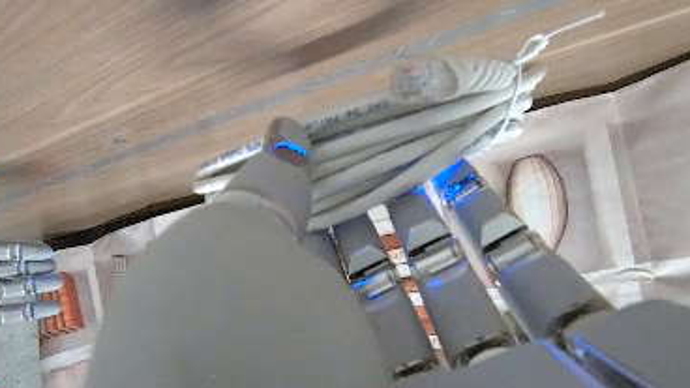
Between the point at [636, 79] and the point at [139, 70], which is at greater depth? point at [636, 79]
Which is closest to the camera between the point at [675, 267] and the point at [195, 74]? point at [195, 74]
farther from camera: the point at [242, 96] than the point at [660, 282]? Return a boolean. False
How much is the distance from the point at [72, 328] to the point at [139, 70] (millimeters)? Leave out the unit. 650
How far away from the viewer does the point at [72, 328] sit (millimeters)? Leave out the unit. 717
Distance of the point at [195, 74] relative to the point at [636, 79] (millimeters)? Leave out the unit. 464
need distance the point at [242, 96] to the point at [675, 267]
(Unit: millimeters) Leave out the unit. 469
